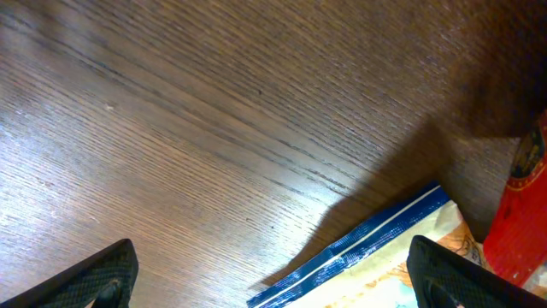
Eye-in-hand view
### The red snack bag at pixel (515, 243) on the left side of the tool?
No

